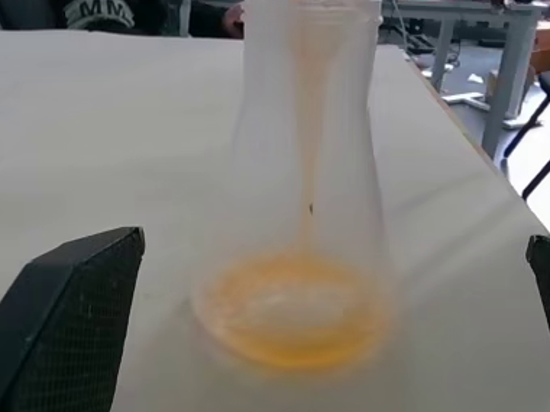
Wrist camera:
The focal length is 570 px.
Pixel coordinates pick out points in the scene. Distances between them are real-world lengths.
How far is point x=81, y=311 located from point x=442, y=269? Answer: 24.6 cm
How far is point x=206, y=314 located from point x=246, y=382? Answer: 4.0 cm
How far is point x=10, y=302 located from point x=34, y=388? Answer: 1.2 cm
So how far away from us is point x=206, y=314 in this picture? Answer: 24.1 cm
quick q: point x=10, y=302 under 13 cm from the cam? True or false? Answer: True
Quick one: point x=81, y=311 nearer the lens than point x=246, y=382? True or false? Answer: True
